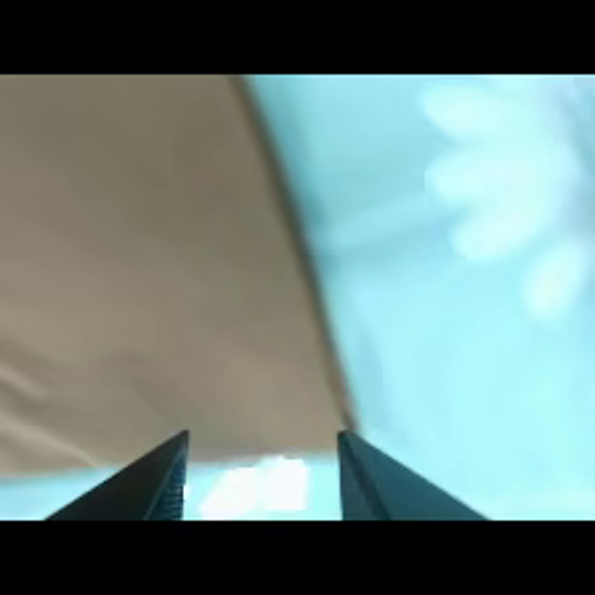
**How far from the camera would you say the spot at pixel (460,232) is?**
19.3 cm.

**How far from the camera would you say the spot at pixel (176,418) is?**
27.9 cm.

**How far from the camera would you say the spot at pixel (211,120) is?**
21.2 cm.

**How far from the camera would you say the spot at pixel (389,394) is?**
22.9 cm.

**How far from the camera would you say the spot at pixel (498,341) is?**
20.3 cm.

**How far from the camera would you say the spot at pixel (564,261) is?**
18.5 cm.

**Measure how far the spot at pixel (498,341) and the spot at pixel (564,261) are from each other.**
3.3 cm.

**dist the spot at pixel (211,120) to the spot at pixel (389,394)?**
11.8 cm.

